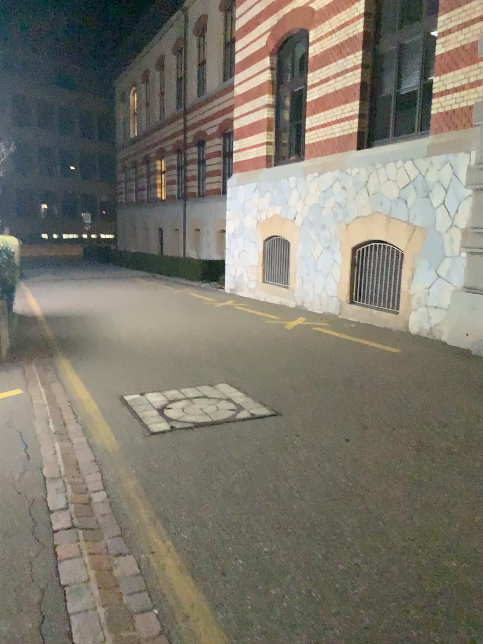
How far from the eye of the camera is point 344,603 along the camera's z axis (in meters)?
2.16

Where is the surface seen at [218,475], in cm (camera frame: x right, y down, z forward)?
(-13, 100, 333)

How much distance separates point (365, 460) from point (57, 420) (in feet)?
7.80

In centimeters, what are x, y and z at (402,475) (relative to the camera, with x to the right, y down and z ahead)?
(100, 99, 330)

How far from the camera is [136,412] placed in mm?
4469

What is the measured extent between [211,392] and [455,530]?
2.69 meters

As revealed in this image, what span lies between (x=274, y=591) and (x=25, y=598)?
3.31 ft

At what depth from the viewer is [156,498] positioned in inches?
120

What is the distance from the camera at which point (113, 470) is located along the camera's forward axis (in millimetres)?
3389

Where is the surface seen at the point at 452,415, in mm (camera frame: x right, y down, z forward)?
(1714, 809, 4328)

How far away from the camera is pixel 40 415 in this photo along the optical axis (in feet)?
14.2

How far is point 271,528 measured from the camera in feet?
8.95

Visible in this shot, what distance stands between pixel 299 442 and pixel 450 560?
1515 mm

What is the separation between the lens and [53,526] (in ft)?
8.82

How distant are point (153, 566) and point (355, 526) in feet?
3.38

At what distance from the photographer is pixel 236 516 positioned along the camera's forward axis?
285cm

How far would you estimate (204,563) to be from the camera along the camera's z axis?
8.01 ft
